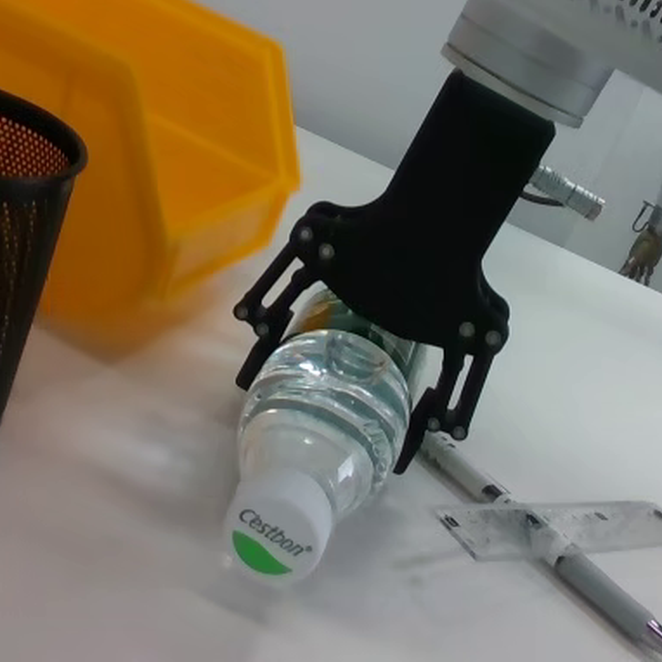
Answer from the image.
**Question:** How wide is the bottle at pixel (328, 411) where the fingers would close on it? (in m)
**Answer:** 0.055 meters

**Question:** What's the z-distance of the ruler at pixel (571, 531) from the camera? (in m)
**Answer:** 0.447 meters

**Question:** What distance separates the bottle at pixel (328, 411) from the camera? (in m)
**Answer:** 0.361 meters

